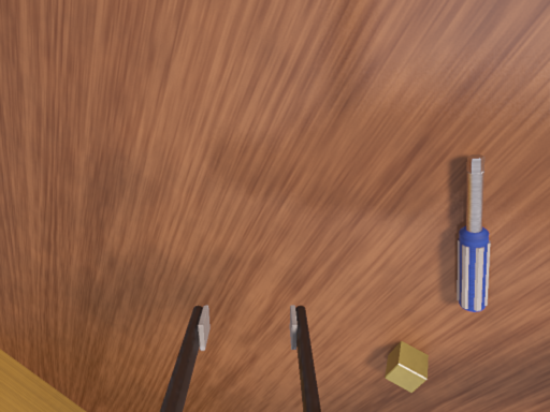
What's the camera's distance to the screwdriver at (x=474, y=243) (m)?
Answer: 0.247 meters
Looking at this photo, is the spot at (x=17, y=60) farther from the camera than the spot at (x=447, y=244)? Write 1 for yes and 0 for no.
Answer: 1
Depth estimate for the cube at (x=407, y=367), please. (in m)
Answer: 0.319 meters
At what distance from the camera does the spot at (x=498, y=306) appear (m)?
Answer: 0.285 meters
